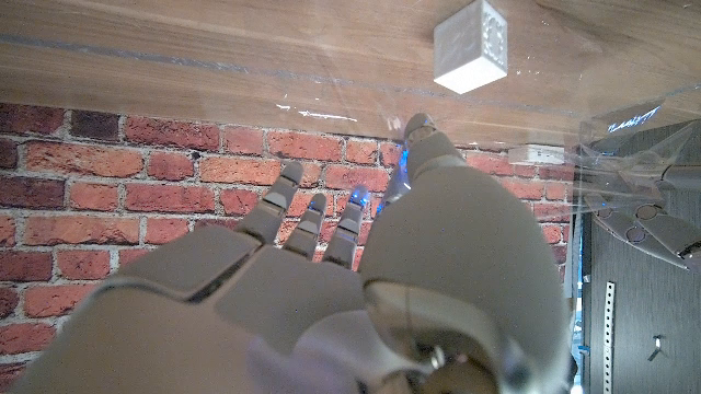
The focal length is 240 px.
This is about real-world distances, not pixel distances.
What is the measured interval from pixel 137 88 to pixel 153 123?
162mm

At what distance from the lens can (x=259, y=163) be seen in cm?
60.5

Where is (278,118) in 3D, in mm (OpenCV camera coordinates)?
(-170, -179, 545)

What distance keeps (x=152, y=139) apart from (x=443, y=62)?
626mm

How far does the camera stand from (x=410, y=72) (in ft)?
1.156

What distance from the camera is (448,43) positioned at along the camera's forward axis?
247mm

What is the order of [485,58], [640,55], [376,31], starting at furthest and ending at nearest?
[640,55] > [376,31] > [485,58]

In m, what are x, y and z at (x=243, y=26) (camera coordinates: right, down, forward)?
(-0.122, -0.181, 0.268)

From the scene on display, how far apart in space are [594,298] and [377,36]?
2.092m

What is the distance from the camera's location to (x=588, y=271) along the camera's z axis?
1.587 meters

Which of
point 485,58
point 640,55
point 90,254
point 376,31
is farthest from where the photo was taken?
point 90,254

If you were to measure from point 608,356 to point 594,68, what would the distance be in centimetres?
193.5

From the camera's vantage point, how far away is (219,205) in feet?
1.923

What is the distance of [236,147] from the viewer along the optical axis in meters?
0.592

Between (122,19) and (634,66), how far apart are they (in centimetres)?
62.9

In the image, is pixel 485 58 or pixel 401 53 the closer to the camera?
pixel 485 58

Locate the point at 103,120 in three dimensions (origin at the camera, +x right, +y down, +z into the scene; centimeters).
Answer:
(-54.6, -17.0, 52.9)

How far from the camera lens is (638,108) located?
1.534 ft

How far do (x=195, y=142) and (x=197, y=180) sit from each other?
0.081 meters

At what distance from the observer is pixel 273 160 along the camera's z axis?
613 millimetres

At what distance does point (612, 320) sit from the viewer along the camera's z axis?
4.768 feet

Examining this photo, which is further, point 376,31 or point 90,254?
point 90,254

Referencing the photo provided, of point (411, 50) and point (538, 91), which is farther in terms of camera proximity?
point (538, 91)
